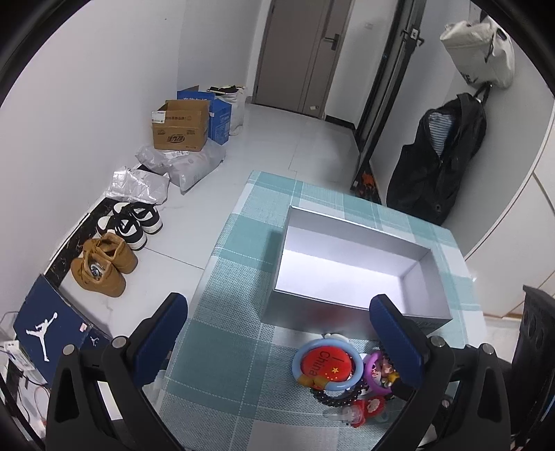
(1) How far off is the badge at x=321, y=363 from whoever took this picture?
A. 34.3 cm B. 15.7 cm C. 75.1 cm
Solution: B.
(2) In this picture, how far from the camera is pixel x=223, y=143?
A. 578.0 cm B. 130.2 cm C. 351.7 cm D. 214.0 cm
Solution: B.
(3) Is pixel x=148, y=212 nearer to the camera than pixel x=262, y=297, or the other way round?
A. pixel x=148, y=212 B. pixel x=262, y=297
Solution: B.
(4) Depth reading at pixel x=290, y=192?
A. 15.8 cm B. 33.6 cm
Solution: B.
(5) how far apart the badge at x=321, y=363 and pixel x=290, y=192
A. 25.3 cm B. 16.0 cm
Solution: A.
